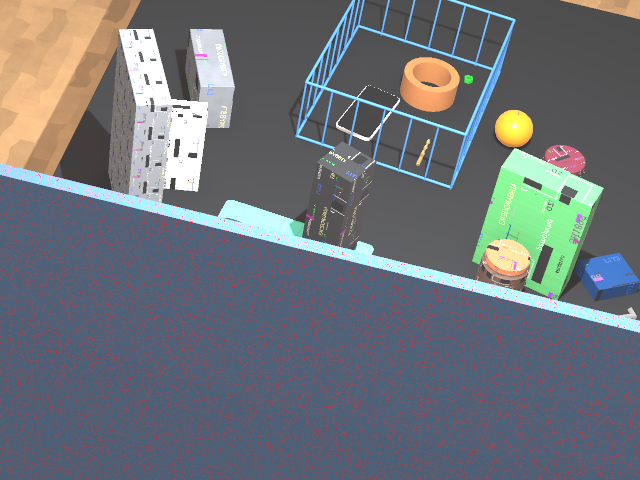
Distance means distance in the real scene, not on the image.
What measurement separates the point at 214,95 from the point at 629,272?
79.9 cm

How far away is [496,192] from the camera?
2.541 meters

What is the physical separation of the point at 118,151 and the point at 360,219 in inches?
16.53

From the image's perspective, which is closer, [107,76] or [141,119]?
[141,119]

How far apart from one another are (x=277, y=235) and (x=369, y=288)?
0.427ft

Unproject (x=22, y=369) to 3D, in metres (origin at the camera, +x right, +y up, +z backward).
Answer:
(-0.409, -0.178, -2.103)

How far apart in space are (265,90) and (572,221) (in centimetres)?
70.6

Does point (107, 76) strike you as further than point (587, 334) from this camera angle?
Yes

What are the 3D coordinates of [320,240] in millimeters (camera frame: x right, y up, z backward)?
(1, -1, -2563)

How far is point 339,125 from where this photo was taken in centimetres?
285.5

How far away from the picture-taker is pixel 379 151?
9.290 ft

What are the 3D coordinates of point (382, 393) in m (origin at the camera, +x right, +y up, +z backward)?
(0.081, -0.200, -1.995)

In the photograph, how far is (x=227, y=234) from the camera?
6.095ft

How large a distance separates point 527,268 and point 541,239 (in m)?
0.059

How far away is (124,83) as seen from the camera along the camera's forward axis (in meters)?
2.441

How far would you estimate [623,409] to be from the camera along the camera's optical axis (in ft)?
6.327

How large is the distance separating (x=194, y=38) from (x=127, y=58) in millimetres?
429

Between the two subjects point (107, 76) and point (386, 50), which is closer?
point (107, 76)

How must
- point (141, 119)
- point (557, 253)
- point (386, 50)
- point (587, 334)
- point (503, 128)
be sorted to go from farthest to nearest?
point (386, 50) > point (503, 128) > point (557, 253) > point (141, 119) > point (587, 334)

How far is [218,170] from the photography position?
2727 mm

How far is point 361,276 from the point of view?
73.29 inches

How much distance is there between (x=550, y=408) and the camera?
1953mm

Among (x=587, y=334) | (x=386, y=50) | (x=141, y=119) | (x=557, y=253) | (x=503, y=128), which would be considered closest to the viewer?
(x=587, y=334)
